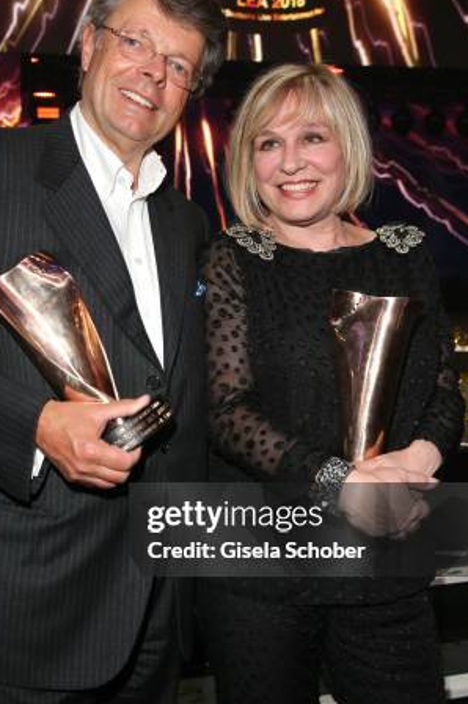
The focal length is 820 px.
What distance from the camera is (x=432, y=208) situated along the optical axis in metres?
8.77

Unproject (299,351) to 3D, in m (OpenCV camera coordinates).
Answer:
(0.11, 0.00, 1.39)

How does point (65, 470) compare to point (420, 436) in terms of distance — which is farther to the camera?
point (420, 436)

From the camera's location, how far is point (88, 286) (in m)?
1.26

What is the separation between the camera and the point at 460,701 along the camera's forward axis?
2.34 m

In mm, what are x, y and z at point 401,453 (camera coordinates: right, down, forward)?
(272, 165, 1343)

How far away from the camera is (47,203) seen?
1257 mm

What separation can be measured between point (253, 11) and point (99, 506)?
4.62 m

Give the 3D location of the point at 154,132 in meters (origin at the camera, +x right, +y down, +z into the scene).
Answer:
(-0.14, -0.38, 1.42)

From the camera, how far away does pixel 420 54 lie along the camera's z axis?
5.41m

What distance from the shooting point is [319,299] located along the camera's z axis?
143 cm

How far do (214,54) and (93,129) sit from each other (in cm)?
29

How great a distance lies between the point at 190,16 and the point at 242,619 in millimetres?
1035

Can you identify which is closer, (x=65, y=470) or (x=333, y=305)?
(x=65, y=470)

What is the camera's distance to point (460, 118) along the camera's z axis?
337 inches

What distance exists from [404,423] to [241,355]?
0.31 m

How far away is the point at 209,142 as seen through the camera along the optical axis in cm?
827

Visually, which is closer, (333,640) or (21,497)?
(21,497)

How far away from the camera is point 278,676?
1.35m

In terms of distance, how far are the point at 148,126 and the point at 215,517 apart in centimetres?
68

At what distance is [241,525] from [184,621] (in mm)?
213
